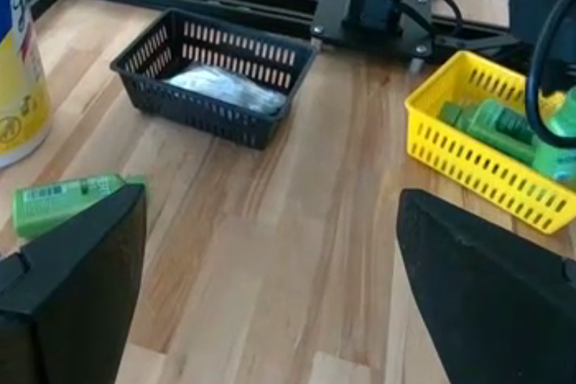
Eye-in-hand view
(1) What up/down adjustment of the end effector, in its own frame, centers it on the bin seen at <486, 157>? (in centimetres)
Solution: 10.4 centimetres down
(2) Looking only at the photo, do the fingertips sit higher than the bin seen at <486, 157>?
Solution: No
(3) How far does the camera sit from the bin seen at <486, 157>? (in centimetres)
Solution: About 40.4 centimetres
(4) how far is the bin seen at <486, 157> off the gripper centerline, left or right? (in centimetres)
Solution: 18.7 centimetres to the right
